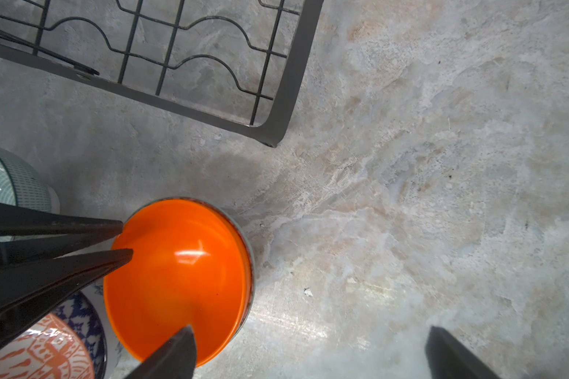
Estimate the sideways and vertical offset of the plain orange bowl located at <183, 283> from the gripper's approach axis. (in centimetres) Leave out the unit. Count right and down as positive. (-10.7, 6.4)
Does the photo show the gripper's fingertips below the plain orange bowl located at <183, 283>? yes
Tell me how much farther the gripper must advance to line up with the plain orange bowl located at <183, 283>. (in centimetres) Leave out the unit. 9.5
